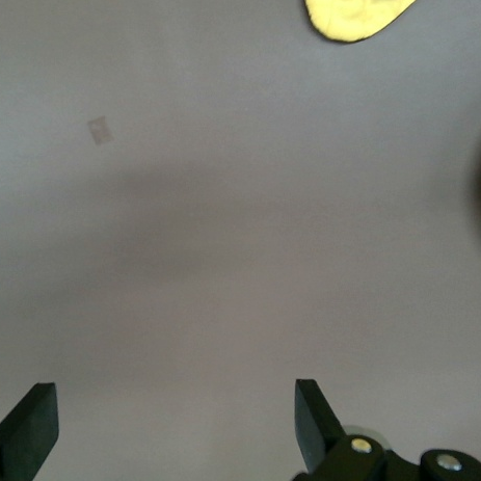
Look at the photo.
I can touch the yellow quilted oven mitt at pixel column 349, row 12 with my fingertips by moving 16cm to the right, 27cm up and 28cm forward.
